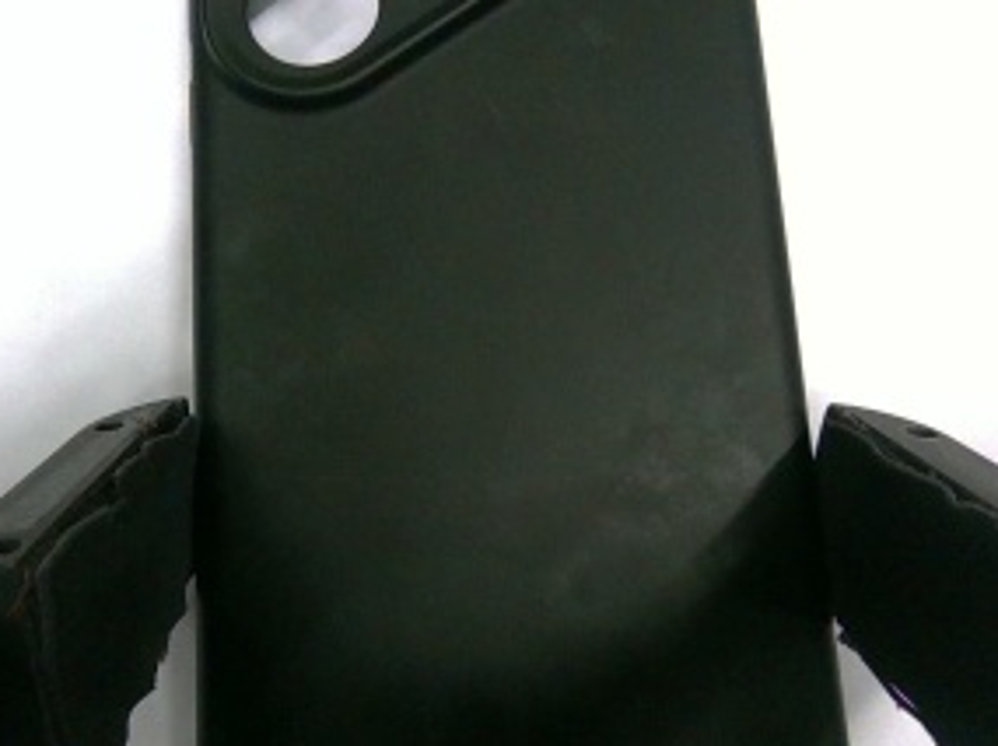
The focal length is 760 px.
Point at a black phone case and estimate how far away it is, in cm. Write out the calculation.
Location: (516, 632)
Edge pixels: (203, 422), (802, 417)
Span in the image = √((802 − 203)² + (422 − 417)²) = 599 px
Actual span ≈ 7.3 cm
Distance = focal length × actual span / span in the image = 760 × 7.3 / 599 = 9.3 cm
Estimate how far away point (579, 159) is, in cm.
9.9
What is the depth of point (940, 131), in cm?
12.9
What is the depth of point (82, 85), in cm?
13.1
